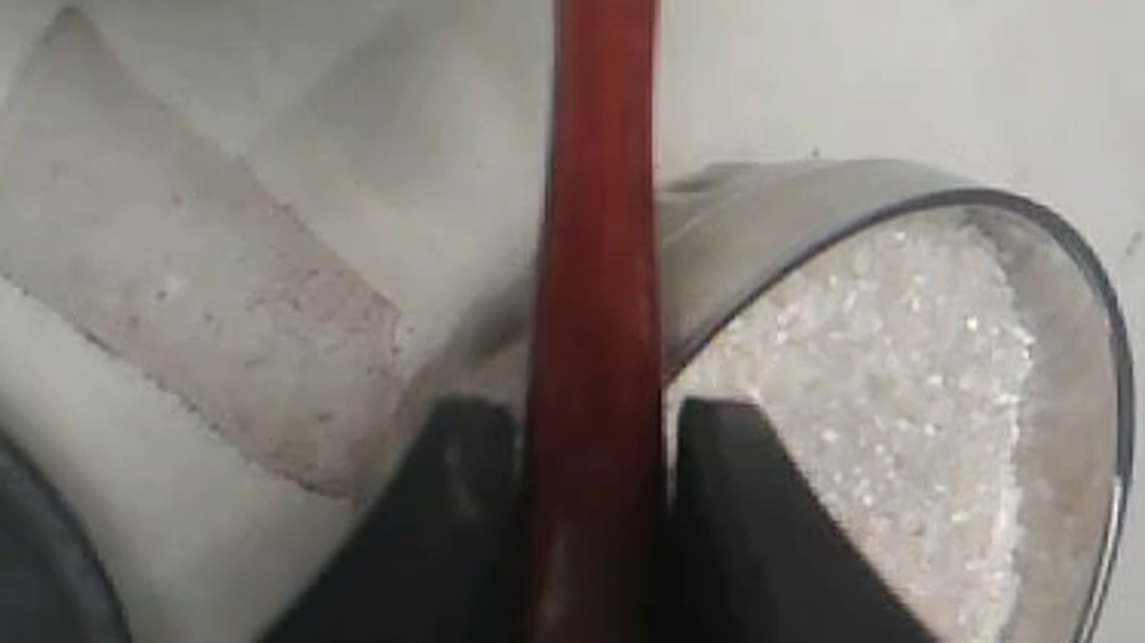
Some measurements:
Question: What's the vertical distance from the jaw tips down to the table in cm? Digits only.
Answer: 9.7

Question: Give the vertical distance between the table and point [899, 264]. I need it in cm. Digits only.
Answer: 5.7

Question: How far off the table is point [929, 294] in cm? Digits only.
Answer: 5.6

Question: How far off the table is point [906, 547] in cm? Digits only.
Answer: 5.0

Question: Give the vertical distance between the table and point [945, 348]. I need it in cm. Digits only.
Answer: 5.4

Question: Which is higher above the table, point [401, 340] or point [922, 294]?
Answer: point [922, 294]

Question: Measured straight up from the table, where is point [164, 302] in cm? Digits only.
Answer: 0.0

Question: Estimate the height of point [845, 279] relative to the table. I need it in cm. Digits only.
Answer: 6.0

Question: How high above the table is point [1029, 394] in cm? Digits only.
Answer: 5.1

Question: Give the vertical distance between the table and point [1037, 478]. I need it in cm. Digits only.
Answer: 5.3

